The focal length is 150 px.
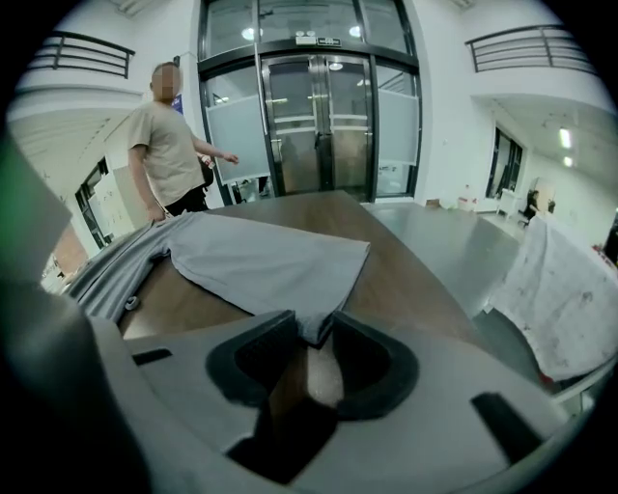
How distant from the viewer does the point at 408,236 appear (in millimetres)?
1545

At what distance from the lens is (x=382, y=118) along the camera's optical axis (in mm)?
1749

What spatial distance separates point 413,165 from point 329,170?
5.318ft

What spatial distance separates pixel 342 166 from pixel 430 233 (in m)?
1.608

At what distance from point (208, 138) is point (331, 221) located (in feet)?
8.578

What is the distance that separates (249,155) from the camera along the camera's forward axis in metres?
1.960

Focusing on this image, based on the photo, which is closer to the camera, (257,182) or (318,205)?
(318,205)

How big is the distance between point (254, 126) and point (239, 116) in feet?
0.945

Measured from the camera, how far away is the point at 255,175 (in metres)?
2.133

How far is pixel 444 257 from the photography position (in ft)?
3.953

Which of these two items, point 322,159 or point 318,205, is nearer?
point 318,205

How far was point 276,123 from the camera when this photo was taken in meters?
1.728

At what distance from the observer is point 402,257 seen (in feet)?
0.580

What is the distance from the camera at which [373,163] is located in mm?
2102

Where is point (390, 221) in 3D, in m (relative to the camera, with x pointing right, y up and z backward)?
(1.106, 0.277, -1.878)

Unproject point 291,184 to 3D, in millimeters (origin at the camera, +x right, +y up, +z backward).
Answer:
(-325, 917, -2261)

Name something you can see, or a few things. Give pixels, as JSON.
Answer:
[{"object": "sleeve", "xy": [261, 260]}]

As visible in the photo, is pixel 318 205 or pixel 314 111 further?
pixel 314 111
